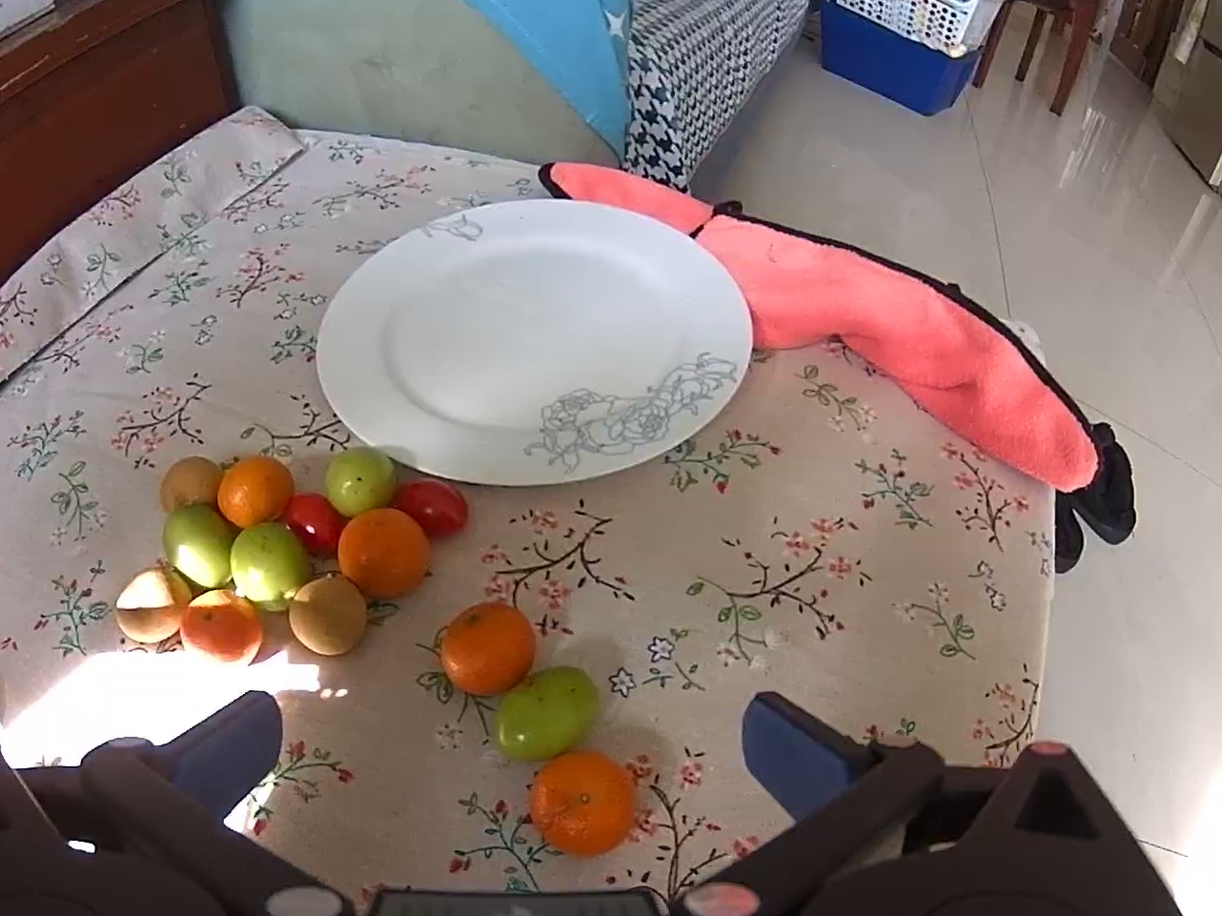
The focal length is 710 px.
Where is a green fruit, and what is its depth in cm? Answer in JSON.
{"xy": [545, 717], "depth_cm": 21.3}
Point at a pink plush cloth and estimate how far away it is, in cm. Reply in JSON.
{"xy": [963, 369], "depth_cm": 28.8}
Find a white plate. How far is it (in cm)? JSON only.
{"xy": [523, 343], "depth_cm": 33.1}
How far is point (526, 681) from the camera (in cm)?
22.2
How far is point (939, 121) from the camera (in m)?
1.277
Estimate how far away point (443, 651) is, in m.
0.233
